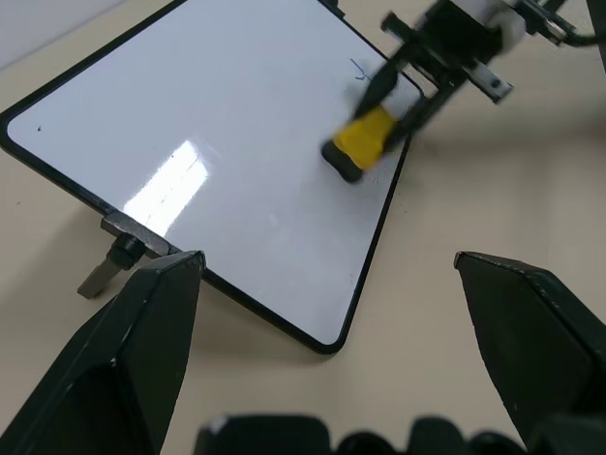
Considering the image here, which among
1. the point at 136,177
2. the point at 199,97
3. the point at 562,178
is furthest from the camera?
the point at 562,178

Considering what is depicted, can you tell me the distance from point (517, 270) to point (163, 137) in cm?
18.3

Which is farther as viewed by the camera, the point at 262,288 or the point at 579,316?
the point at 262,288

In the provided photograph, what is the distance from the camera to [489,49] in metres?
0.243

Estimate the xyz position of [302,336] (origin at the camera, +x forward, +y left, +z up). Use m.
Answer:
(0.202, 0.000, -0.058)

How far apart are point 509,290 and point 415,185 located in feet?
0.732

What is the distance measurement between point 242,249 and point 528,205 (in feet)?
0.665

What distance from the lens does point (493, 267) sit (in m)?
0.087

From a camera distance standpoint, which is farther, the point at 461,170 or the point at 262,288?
the point at 461,170

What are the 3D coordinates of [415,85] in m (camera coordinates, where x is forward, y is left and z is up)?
(0.366, -0.108, 0.136)

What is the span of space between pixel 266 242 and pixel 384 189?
11.2cm

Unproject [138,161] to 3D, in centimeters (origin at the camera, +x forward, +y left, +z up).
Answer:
(19.2, 8.3, 3.4)

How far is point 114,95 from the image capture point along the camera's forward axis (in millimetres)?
199

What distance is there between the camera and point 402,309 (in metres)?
0.226

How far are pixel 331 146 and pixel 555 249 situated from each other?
0.157 meters

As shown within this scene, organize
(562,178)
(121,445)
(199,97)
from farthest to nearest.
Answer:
1. (562,178)
2. (199,97)
3. (121,445)

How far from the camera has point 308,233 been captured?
0.231m

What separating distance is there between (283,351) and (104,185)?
5.03 inches

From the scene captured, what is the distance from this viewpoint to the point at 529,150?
0.306 m

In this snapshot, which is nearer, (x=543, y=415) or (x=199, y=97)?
(x=543, y=415)

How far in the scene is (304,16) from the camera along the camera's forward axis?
1.052 feet

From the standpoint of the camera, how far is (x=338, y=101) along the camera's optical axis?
298 mm

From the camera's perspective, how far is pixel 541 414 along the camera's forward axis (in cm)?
7.0
